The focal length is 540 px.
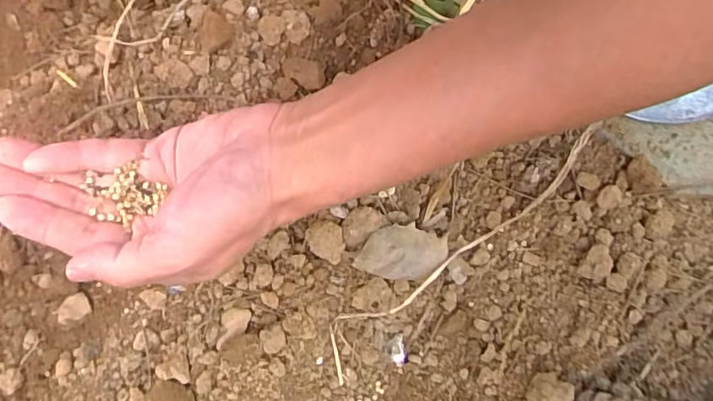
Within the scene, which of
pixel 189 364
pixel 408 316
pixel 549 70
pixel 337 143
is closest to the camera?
pixel 549 70

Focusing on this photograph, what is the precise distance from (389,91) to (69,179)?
0.549ft

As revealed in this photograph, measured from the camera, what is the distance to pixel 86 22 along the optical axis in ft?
1.424

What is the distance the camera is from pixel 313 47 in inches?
15.80

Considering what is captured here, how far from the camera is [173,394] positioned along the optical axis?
12.72 inches

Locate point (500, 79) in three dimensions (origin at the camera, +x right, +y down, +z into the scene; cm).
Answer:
(5.9, -4.9, 22.0)

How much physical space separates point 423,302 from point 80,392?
0.227 meters

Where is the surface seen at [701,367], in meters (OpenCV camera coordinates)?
(0.215, 0.104, 0.336)

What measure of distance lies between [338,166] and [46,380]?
0.876 feet

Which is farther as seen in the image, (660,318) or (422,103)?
(660,318)

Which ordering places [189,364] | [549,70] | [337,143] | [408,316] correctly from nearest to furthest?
[549,70] < [337,143] < [189,364] < [408,316]

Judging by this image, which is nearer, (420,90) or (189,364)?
(420,90)

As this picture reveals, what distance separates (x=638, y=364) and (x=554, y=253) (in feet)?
0.282

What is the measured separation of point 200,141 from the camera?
0.268 m

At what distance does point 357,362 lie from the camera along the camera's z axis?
356 millimetres

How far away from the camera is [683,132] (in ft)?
1.168

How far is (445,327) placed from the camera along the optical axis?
367 mm

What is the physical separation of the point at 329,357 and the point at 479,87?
8.12 inches

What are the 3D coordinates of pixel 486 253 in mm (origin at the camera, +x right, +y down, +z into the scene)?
(90, 37, 375)

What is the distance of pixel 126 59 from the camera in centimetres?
39.4

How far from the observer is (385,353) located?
14.11 inches

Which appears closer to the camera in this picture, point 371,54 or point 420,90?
point 420,90

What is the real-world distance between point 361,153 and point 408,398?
0.636ft
